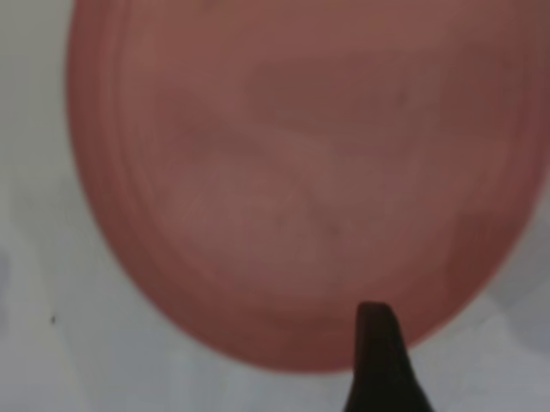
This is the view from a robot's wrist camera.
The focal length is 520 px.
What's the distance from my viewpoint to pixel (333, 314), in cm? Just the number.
21.9
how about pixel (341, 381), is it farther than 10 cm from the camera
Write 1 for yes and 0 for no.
1
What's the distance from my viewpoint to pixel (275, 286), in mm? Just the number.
233
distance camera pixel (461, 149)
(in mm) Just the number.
182
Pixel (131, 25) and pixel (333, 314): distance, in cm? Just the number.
16.5
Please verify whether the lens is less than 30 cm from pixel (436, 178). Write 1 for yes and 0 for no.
1
